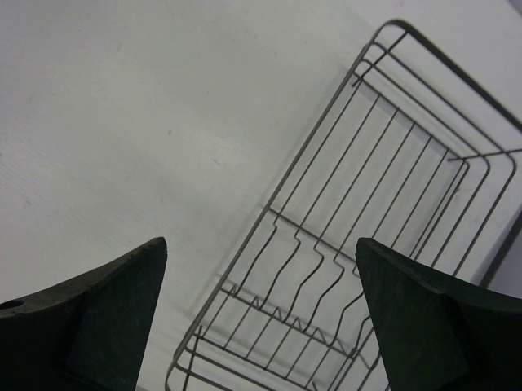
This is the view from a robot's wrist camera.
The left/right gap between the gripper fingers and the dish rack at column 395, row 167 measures 177 millimeters right.
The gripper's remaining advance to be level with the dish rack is 229 millimeters.
